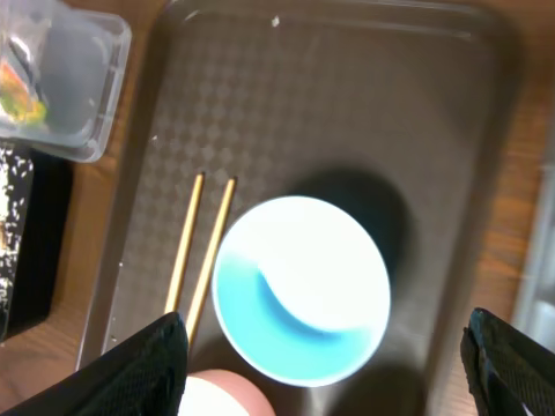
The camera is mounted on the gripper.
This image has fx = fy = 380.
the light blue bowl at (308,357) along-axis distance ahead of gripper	12.0 cm
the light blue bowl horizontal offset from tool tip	left by 0.8 cm
